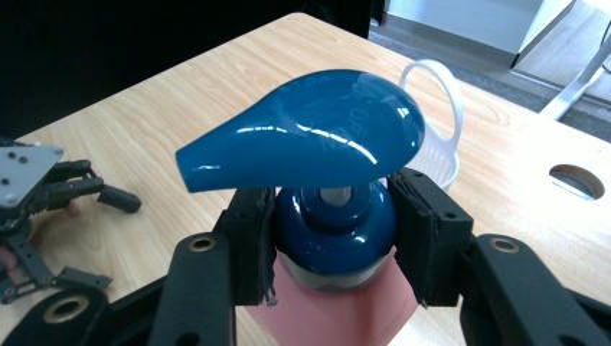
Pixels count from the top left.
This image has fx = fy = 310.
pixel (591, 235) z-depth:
0.294 m.
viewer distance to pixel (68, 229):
0.335 m.
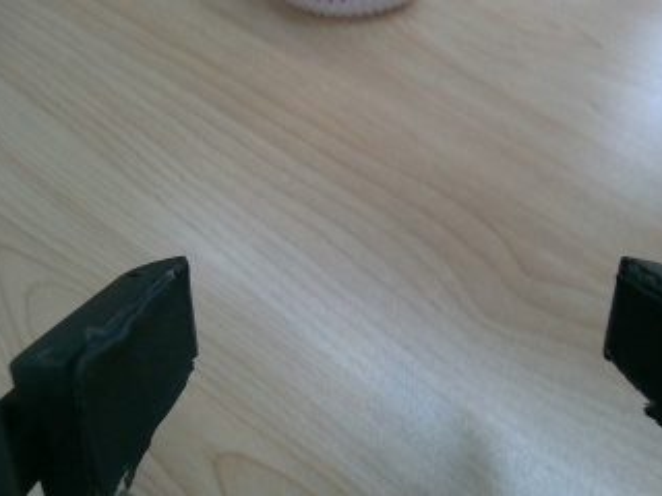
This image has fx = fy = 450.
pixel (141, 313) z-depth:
0.073 m.
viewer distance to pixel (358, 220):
0.186 m.
